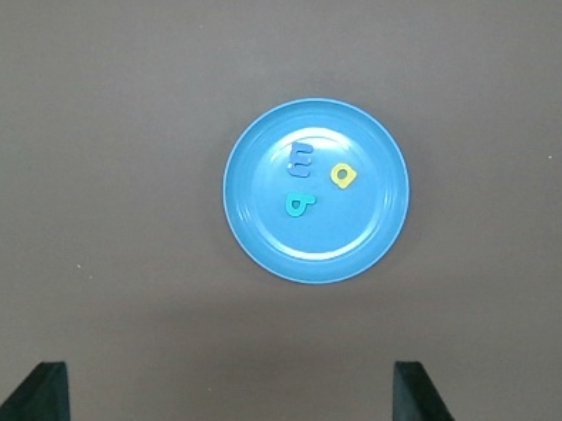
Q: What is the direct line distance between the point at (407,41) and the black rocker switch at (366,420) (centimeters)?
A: I'd need a view that shows the black rocker switch, and this one doesn't.
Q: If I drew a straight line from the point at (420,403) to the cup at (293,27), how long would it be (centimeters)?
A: I can't find the cup in this picture.
